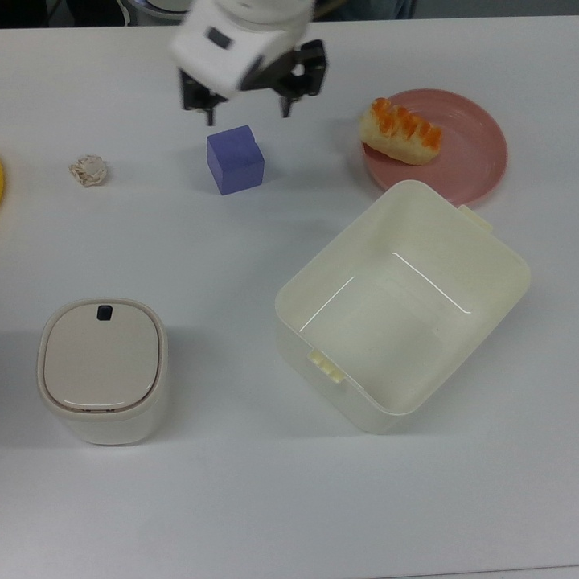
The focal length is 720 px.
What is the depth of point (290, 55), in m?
0.632
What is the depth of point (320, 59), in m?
0.680
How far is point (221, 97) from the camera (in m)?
0.705
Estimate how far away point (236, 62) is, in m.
0.562
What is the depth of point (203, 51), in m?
0.565
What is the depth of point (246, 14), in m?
0.551
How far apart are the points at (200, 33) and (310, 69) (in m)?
0.162
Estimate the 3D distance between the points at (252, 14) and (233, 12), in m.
0.016
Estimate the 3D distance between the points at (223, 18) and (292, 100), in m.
0.191
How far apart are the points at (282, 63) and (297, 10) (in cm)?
7.9
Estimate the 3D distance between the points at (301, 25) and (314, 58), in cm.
10.7
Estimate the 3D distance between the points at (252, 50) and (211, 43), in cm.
3.4
